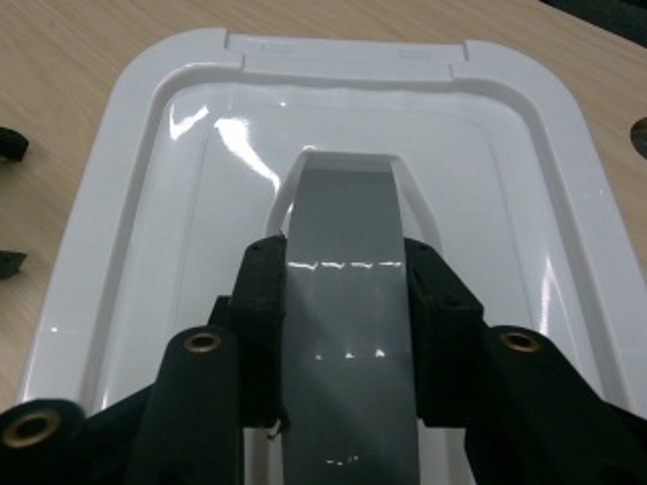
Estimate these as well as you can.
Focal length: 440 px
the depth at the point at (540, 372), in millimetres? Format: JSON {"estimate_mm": 63}
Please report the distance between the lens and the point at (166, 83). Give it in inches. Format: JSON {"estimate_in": 6.0}
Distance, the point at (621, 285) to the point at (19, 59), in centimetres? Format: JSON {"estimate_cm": 44.4}
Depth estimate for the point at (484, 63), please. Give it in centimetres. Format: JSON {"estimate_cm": 16.6}
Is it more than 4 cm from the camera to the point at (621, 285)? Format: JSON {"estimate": true}
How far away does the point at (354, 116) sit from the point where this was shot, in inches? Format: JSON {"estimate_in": 6.3}
